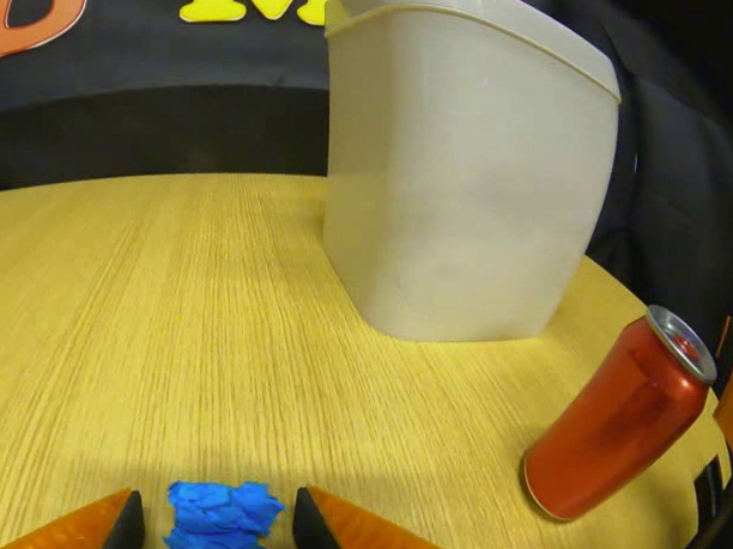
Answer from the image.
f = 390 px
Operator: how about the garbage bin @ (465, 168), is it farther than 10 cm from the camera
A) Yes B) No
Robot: A
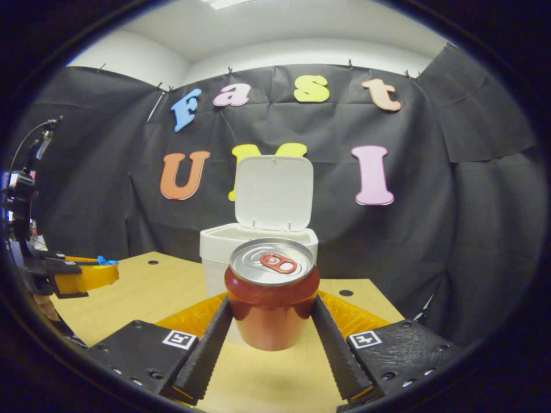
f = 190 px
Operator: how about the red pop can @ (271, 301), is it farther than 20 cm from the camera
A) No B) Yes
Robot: A
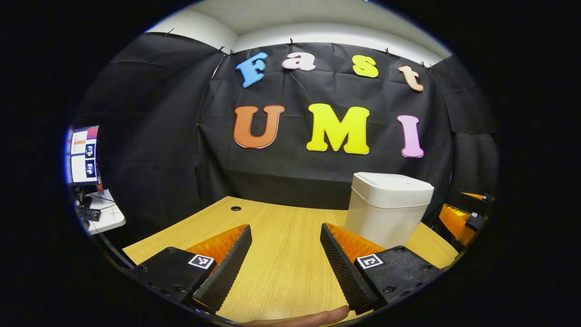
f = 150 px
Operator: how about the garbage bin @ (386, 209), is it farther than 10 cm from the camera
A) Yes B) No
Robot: A
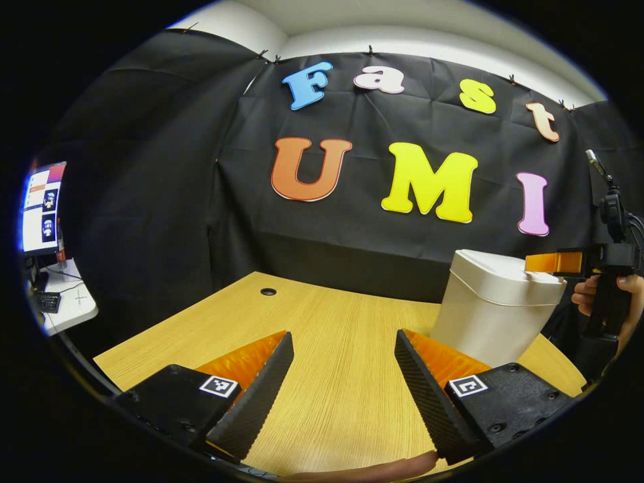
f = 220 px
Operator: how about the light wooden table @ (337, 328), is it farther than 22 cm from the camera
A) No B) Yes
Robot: B
